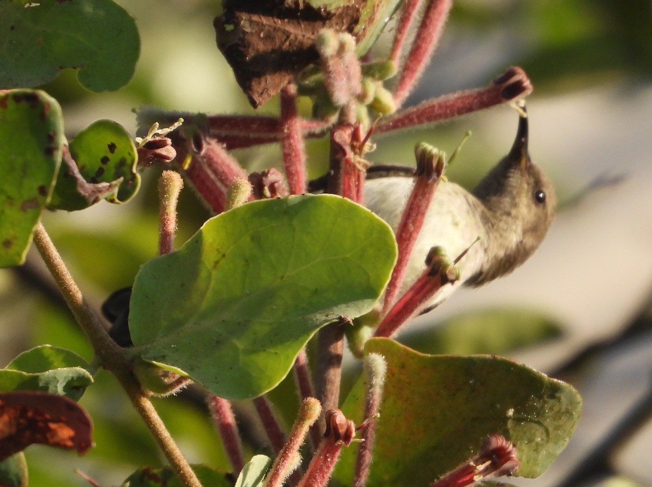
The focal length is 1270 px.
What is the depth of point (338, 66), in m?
0.396
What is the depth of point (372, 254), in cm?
33.4
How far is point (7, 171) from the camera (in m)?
0.306
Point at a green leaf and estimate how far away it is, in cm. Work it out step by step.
Location: (258, 290)
Opposite edges: (133, 350), (387, 226)
Span in the image = sqrt((387 - 133)^2 + (350 - 226)^2) = 283 px
True span ≈ 7.4 cm
Depth = focal length * true span / span in the image = 1270 * 7.4 / 283 = 33.2 cm
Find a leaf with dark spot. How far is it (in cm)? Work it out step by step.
Location: (97, 168)
Opposite edges: (62, 209), (126, 132)
Span in the image = sqrt((126 - 62)^2 + (209 - 132)^2) = 100 px
True span ≈ 2.5 cm
Depth = focal length * true span / span in the image = 1270 * 2.5 / 100 = 31.8 cm
